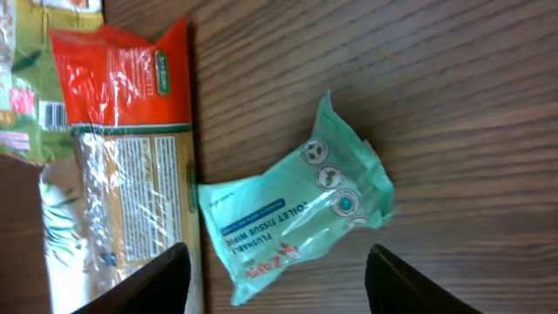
Query: With respect to the red-ended packet at (122, 96), does a rightward slide of the gripper in the camera image move it away from it or toward it?
Result: Away from it
Query: When the toilet tissue wipes packet at (292, 214) and the red-ended packet at (122, 96) are slid together sideways, which edge of the toilet tissue wipes packet at (292, 214) makes contact, left or right?
Result: Left
Query: If you crop this photo from the bottom edge upward, is the toilet tissue wipes packet at (292, 214) the last of the two to be cut away, compared with the red-ended packet at (122, 96)?
Result: No
Query: If y increases upward from the bottom of the image, is the y of the toilet tissue wipes packet at (292, 214) minus the y of the red-ended packet at (122, 96) negative or positive?
Result: Negative
